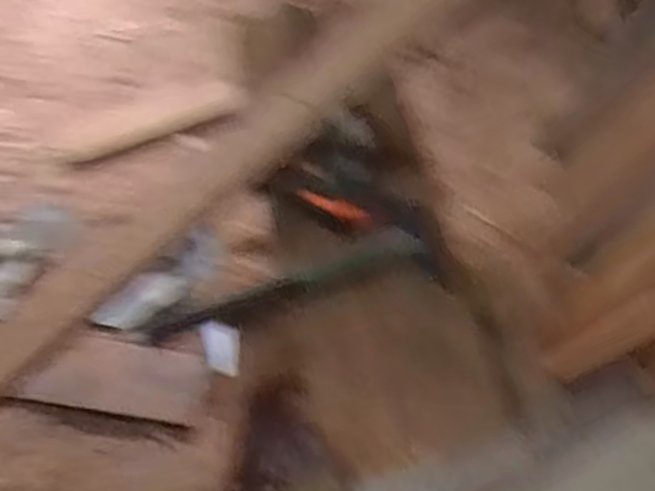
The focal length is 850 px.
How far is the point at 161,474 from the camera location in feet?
4.465

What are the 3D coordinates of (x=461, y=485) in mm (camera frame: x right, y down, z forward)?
(101, 182, 641)

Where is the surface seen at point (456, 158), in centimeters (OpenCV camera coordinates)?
(25.7, -17.3, 168.2)

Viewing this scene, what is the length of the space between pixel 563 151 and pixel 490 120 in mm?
166

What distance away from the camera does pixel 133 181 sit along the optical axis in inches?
60.67

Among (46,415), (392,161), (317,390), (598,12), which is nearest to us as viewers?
(317,390)

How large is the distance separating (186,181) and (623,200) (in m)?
0.747

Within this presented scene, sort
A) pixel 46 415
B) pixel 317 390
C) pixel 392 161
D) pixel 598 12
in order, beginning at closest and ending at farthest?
pixel 317 390 < pixel 392 161 < pixel 46 415 < pixel 598 12

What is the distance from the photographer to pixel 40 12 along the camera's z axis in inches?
65.95

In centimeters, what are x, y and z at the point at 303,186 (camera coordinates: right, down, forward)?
(-2.1, -5.1, 74.0)

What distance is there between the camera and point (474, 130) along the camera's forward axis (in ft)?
5.441

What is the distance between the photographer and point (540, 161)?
1712 mm

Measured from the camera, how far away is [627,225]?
4.476 ft

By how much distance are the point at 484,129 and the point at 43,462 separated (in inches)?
38.98

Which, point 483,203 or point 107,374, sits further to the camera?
point 483,203

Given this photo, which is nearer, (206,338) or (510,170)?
(206,338)

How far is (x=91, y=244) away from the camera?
4.908 ft

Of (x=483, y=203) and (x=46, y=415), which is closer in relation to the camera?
(x=46, y=415)

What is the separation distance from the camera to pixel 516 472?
64.6cm

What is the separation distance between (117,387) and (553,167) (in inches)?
36.81

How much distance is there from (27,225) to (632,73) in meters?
1.104

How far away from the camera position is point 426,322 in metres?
0.733

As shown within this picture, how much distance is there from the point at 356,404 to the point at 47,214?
0.993m
